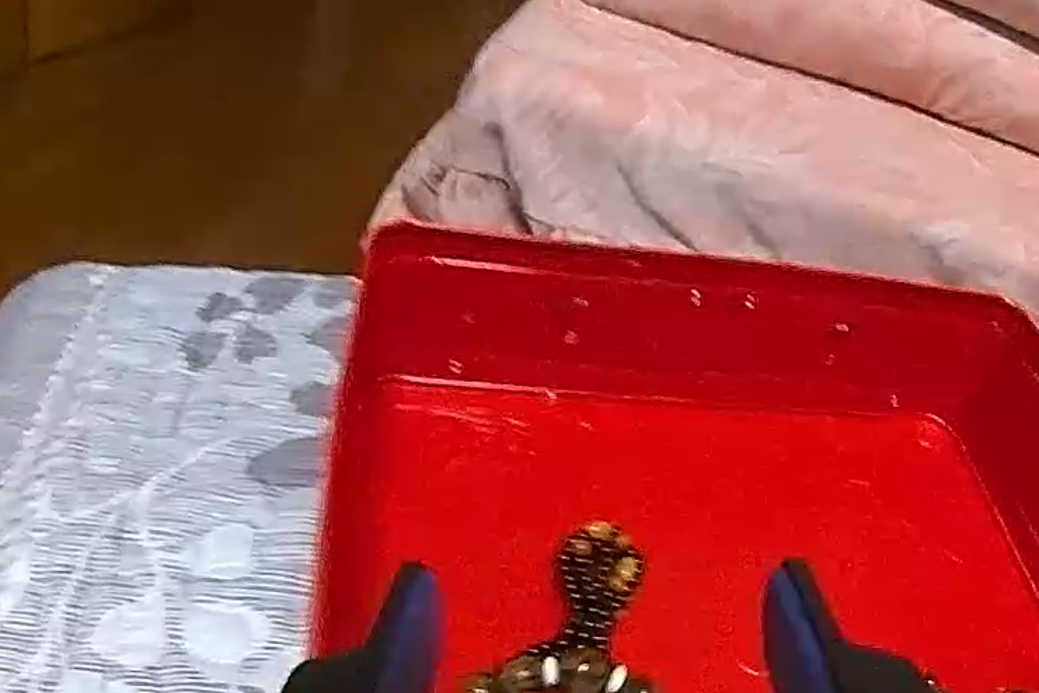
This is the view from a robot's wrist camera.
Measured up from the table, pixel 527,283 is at 1.9 in.
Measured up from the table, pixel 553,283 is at 1.9 in.
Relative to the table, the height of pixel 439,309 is 1.3 in.
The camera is 8.2 in above the table.
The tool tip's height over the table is 4.0 in.
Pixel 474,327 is 1.1 in above the table.
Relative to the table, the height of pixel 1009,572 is 0.0 in.
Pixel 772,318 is 1.7 in above the table.
